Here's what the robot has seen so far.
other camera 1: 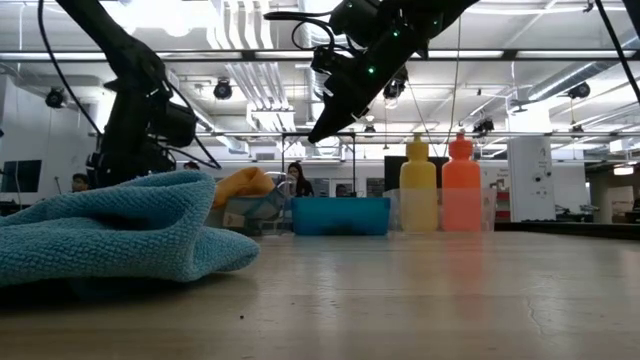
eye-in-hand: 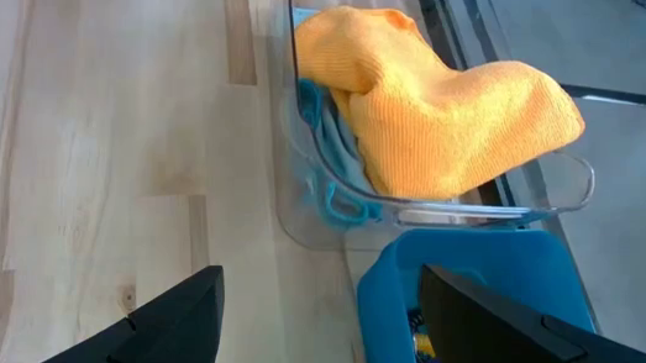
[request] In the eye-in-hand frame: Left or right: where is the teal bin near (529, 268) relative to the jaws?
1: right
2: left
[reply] 1
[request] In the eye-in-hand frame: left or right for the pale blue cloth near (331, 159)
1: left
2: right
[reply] 2
